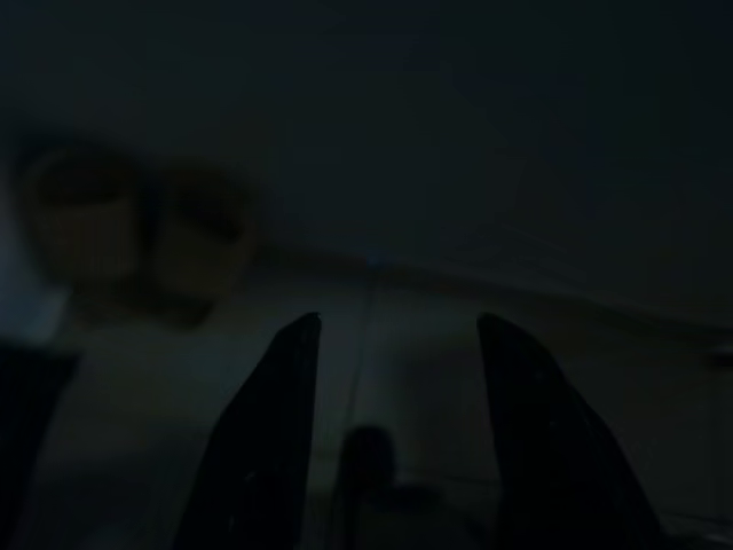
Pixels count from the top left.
Please report the distance between the lens and pixel <61, 323>. Report lengths in inches. Round it.
25 in
Where along the depth axis is pixel <304, 345>, counting from the camera? Report lengths in inches. Round it.
4 in
What's the z-distance of pixel <588, 409> from the camera? Report lengths in inches. Round it.
3 in
I want to know how far pixel <302, 367> is from the camera. Report lengths in inches. Round it.
3 in
Which is farther out, pixel <301, 323> or pixel <70, 293>?
Pixel <70, 293>
Find the depth of pixel <369, 292>. Report lengths in inches. Round it.
28 in
